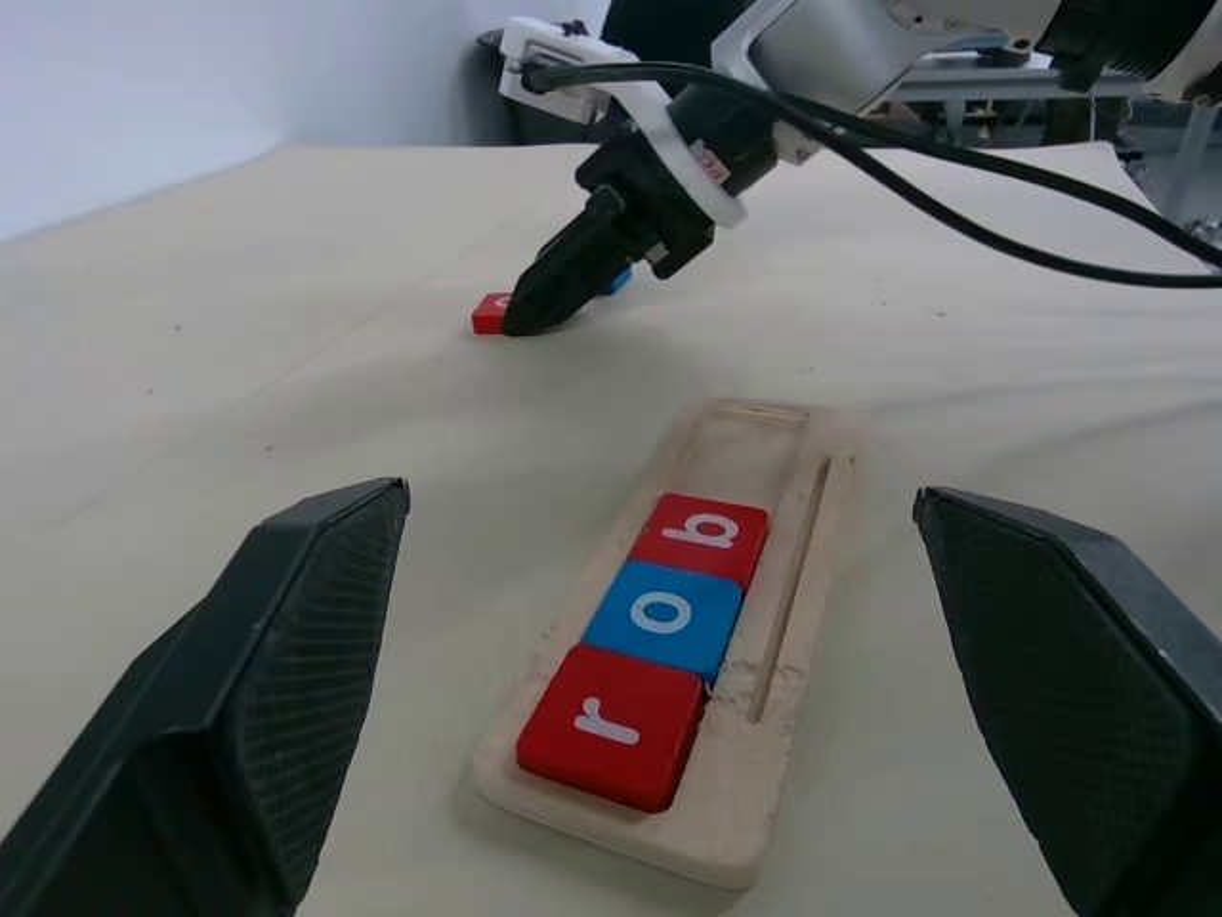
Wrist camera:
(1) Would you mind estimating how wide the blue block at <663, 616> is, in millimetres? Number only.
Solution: 33
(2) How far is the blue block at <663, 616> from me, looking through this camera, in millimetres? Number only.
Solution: 186
